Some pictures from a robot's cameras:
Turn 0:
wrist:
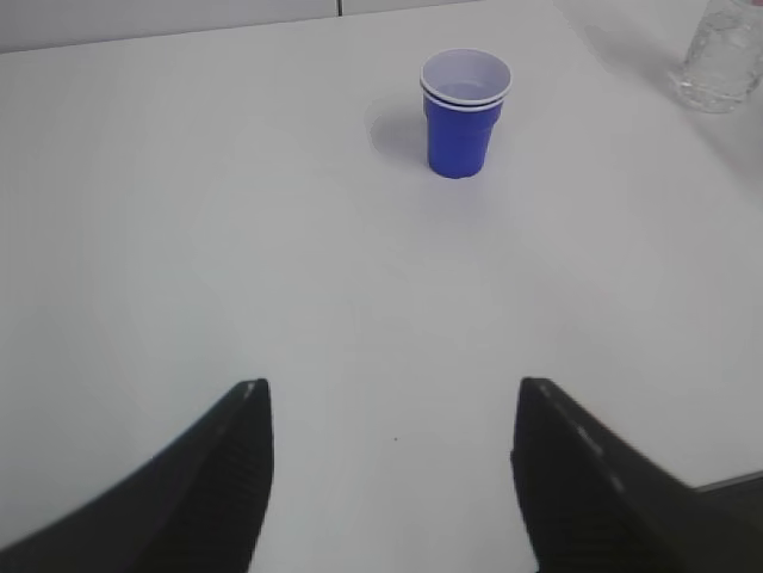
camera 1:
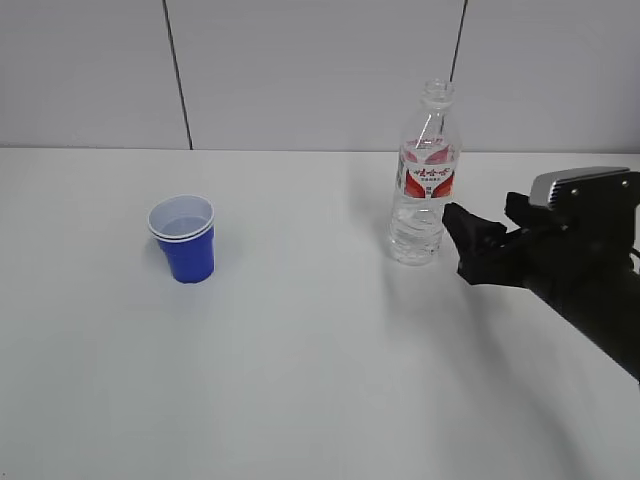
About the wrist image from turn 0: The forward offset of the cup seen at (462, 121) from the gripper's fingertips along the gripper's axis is 35.4 centimetres.
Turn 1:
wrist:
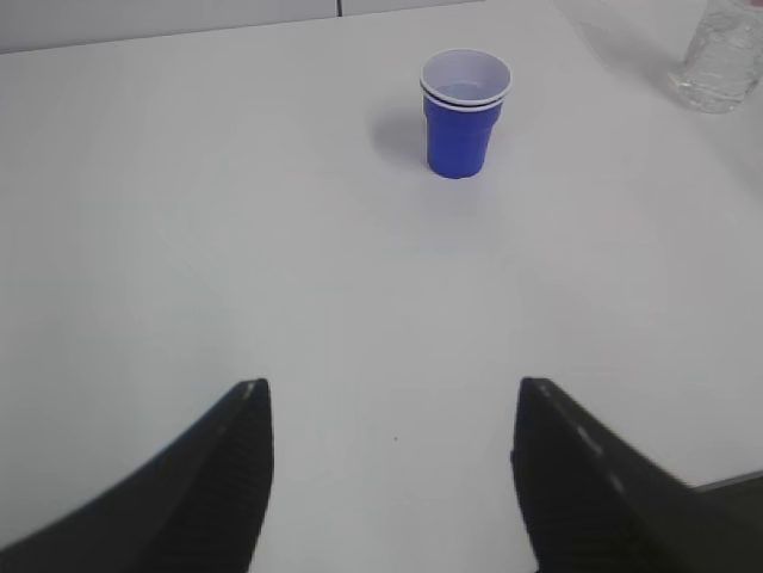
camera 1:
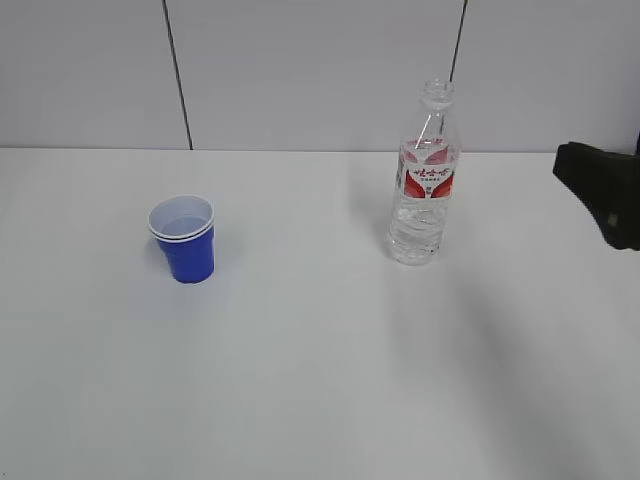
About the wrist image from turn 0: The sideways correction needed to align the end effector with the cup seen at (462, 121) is 5.7 centimetres to the right.
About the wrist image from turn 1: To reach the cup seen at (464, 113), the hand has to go right.
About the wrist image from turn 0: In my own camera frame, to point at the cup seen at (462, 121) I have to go up.
